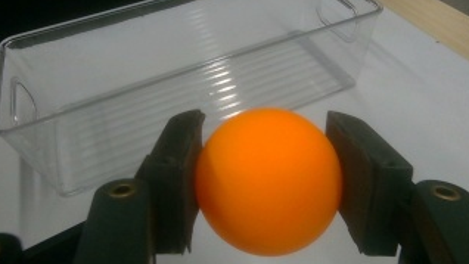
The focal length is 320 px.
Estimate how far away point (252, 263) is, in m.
0.186
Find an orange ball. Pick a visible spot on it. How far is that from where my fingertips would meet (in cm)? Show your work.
Where the fingertips would meet: pixel (259, 138), depth: about 11.2 cm
Orange ball: pixel (267, 170), depth: about 6.8 cm
Forward = object depth - fingertip depth = 6.8 - 11.2 = -4.4 cm
Right of the fingertips: about -0.2 cm
Down from the fingertips: about 0.4 cm
Distance = sqrt(forward^2 + right^2 + down^2) = sqrt((-4.4)^2 + (-0.2)^2 + 0.4^2) = 4.4 cm
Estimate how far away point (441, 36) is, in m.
0.346
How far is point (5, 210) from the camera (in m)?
0.215
